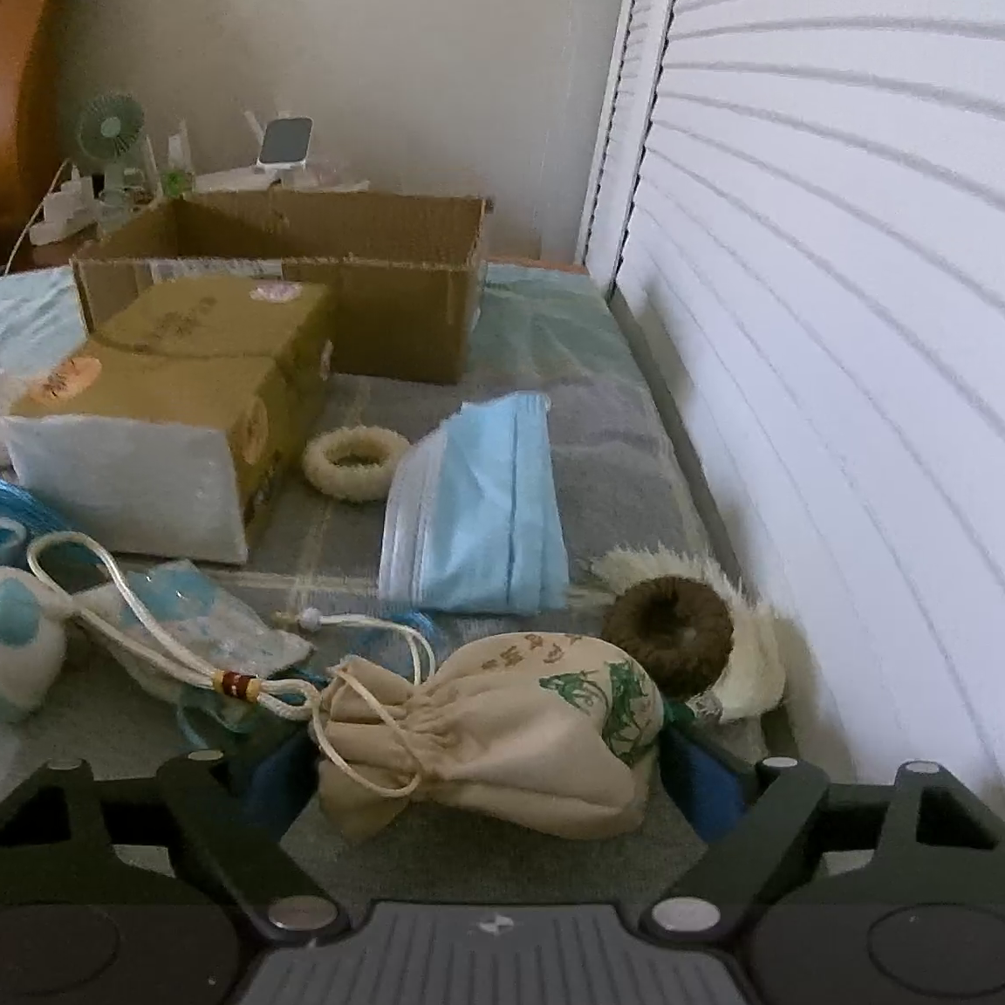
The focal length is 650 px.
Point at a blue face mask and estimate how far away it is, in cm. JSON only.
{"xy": [472, 533], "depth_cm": 20.7}
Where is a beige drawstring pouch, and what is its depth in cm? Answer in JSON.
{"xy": [535, 730], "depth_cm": 11.6}
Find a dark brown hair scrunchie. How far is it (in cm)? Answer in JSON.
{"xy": [671, 624], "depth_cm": 20.5}
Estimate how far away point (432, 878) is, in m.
0.150
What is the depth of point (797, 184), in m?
0.210
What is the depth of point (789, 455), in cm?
22.5
